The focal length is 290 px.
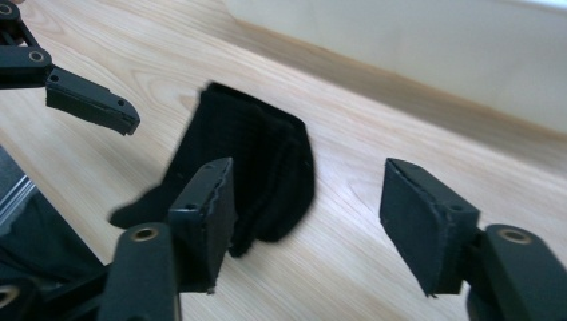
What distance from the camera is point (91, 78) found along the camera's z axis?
0.282 m

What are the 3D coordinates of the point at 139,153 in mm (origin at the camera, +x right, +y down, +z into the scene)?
(-112, -6, 227)

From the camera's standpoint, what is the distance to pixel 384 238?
0.516ft

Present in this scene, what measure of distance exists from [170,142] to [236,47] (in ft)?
0.318

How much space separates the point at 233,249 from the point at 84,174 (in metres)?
0.149

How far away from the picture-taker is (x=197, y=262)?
7.2cm

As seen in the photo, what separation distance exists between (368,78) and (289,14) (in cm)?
7.0

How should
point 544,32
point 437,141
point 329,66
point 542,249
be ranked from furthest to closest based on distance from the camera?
point 329,66, point 437,141, point 544,32, point 542,249

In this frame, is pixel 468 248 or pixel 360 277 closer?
pixel 468 248

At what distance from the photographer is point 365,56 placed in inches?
7.54

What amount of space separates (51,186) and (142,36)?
0.161 m

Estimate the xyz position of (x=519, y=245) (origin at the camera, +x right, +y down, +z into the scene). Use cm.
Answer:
(5.2, 1.8, 6.3)

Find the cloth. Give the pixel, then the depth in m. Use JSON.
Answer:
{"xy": [258, 166], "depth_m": 0.179}

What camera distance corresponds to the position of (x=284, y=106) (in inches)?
8.22

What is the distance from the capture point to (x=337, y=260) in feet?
0.522

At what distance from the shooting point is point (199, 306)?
16.8 centimetres

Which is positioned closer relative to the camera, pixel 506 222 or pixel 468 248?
pixel 468 248

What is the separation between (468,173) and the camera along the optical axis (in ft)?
0.525
